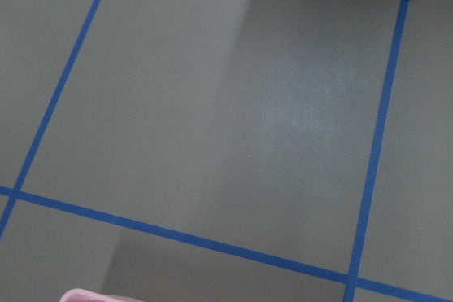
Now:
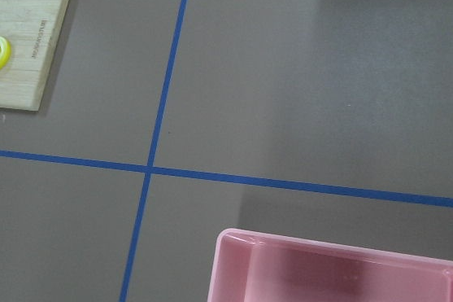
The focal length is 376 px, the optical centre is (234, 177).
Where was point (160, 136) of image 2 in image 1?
[36, 156]
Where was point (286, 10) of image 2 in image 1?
[201, 43]
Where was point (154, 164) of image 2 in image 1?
[22, 189]
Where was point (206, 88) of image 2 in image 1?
[100, 110]
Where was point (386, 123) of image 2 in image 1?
[284, 181]
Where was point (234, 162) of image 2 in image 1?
[116, 199]
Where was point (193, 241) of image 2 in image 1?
[52, 286]
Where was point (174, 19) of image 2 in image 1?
[78, 26]
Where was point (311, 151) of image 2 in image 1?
[202, 200]
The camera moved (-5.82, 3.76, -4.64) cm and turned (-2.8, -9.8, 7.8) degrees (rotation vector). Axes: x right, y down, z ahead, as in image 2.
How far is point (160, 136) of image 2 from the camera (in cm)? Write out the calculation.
Match in image 1: (36, 156)
Lens distortion: small
With the camera's turn undone = (36, 156) rotated by (2.8, 9.8, -7.8) degrees = (109, 161)
Disparity in x = 109 − 160 = -51 px
Pixels from centre = 109 − 234 = -125 px
Depth = (focal length × move right − pixels from centre × move ahead) / disparity = (376 × (-5.82) − (-125) × (-4.64)) / (-51) = (-2188.32 − 580) / (-51) = -2768.32 / (-51) = 54.3 cm
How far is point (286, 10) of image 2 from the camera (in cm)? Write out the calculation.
Match in image 1: (201, 43)
Lens distortion: small
With the camera's turn undone = (201, 43) rotated by (2.8, 9.8, -7.8) degrees = (246, 24)
Disparity in x = 246 − 286 = -40 px
Pixels from centre = 246 − 234 = 12 px
Depth = (focal length × move right − pixels from centre × move ahead) / disparity = (376 × (-5.82) − 12 × (-4.64)) / (-40) = (-2188.32 − (-55.68)) / (-40) = -2132.64 / (-40) = 53.3 cm
